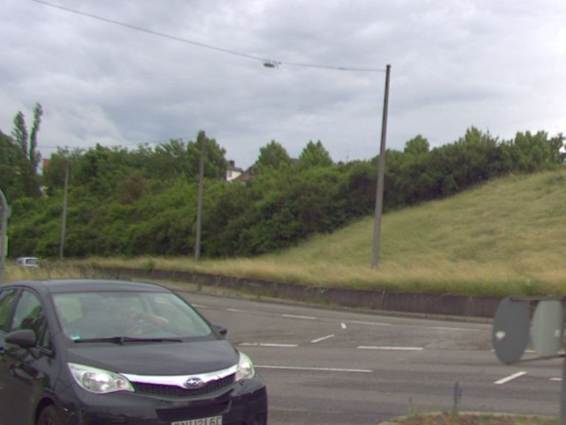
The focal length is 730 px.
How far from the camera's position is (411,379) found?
1142 centimetres

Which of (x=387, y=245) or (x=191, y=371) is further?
(x=387, y=245)

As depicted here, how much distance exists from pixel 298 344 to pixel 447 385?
7.55 meters

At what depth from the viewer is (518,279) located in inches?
1179

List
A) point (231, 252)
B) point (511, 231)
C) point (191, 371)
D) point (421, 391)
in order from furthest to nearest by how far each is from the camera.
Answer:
point (231, 252), point (511, 231), point (421, 391), point (191, 371)

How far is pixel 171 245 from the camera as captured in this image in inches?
2728

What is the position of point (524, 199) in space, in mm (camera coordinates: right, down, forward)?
(14607, -875, 42802)

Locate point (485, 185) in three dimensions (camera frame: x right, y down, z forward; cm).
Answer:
(1471, -205, 5223)

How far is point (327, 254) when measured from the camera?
46673 millimetres

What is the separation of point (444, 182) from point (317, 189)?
35.3 ft

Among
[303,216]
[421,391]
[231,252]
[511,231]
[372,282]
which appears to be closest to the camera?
[421,391]

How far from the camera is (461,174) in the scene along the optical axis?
170ft

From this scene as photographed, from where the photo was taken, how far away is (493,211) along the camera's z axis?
42.8 m

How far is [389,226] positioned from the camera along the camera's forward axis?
4909 cm

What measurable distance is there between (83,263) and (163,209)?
36.6ft

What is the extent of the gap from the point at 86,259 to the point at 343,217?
1530 inches

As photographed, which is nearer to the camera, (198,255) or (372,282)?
(372,282)

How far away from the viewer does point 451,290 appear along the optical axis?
96.7 feet

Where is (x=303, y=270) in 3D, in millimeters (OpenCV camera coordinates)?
(1310, 3379, 44502)

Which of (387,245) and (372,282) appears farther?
(387,245)

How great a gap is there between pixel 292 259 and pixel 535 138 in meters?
37.6

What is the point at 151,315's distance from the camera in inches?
303

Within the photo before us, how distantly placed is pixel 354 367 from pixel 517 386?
3399mm
